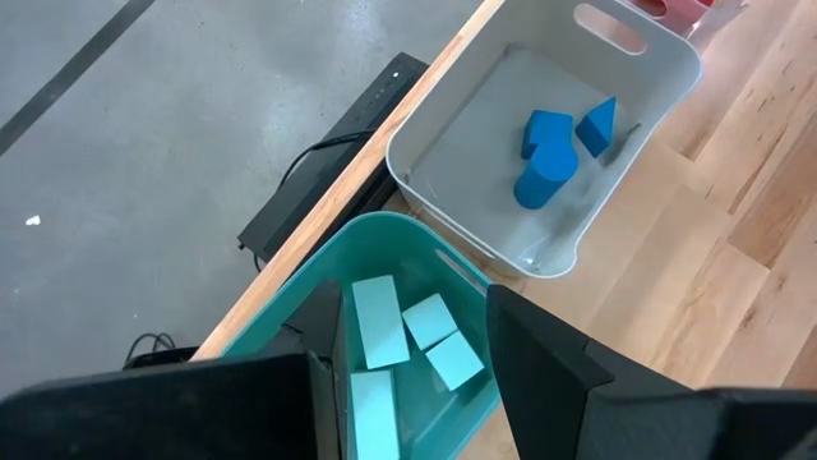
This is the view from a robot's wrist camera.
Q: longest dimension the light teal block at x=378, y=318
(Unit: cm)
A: roughly 5.9 centimeters
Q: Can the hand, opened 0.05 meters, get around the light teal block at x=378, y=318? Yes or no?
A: yes
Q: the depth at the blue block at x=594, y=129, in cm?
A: roughly 31.4 centimeters
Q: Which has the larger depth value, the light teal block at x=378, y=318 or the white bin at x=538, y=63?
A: the white bin
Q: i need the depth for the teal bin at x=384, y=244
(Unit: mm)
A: roughly 291 millimeters
